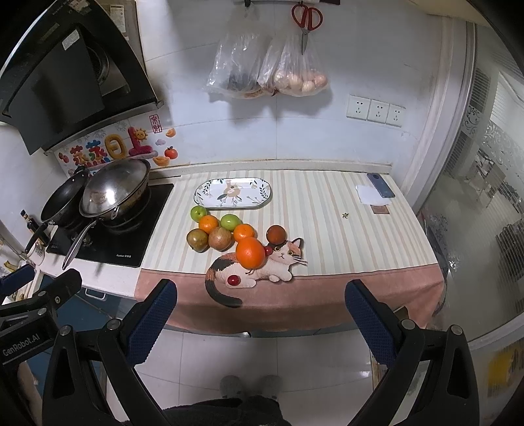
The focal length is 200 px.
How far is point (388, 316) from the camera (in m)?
0.071
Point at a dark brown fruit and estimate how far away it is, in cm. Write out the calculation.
Position in the image: (197, 238)
Edge pixels: (189, 231), (206, 248)
Apparent span = sqrt((206 - 189)**2 + (248 - 231)**2) = 24 px
Real span ~ 6.8 cm
Depth = focal length * real span / apparent span = 200 * 6.8 / 24 = 56.7 cm
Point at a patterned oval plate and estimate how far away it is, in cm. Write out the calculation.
Position in the image: (235, 193)
Edge pixels: (194, 194), (270, 192)
Apparent span = sqrt((270 - 194)**2 + (194 - 192)**2) = 76 px
Real span ~ 28.0 cm
Depth = focal length * real span / apparent span = 200 * 28.0 / 76 = 73.7 cm
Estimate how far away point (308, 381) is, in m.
0.870
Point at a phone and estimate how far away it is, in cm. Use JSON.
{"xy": [377, 181], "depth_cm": 76.1}
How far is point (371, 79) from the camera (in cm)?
50.1
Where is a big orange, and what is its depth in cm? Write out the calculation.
Position in the image: (250, 252)
Edge pixels: (244, 238), (255, 268)
Apparent span = sqrt((255 - 244)**2 + (268 - 238)**2) = 32 px
Real span ~ 8.3 cm
Depth = focal length * real span / apparent span = 200 * 8.3 / 32 = 51.9 cm
